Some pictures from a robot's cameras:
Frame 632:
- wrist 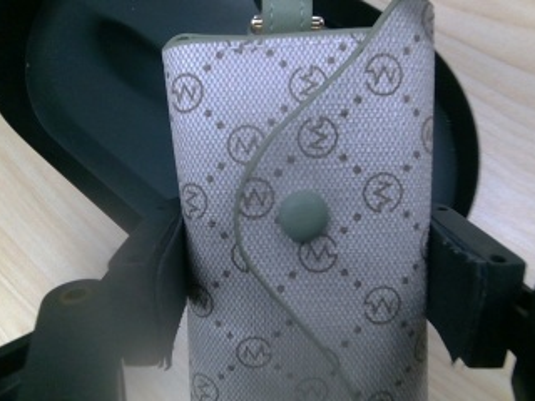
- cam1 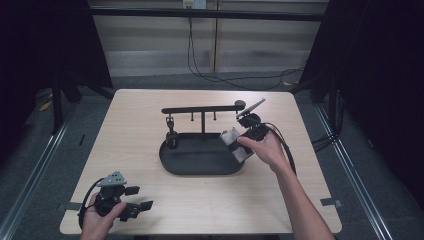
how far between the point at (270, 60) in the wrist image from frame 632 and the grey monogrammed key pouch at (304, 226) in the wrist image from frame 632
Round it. 0.03m.
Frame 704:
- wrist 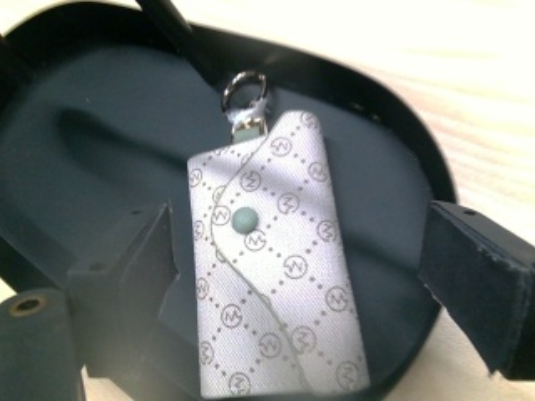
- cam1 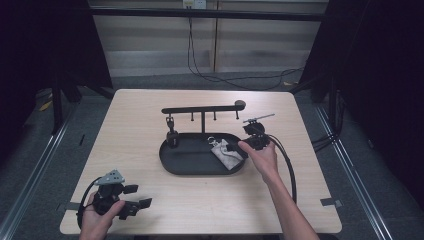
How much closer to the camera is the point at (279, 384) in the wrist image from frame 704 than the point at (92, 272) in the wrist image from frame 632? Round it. 0.10m.
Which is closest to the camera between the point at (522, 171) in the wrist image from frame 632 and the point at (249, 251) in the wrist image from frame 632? The point at (249, 251) in the wrist image from frame 632.
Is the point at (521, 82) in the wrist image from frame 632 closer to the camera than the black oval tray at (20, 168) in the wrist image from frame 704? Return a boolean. True
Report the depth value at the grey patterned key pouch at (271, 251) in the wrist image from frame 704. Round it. 0.14m.
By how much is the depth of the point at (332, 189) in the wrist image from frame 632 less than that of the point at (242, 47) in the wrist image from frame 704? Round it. 0.11m.
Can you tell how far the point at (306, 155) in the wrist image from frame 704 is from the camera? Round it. 0.14m.
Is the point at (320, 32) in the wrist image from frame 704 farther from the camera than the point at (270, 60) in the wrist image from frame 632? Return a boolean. True
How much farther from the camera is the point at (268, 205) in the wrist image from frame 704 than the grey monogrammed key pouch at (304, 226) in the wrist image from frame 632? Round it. 0.08m.
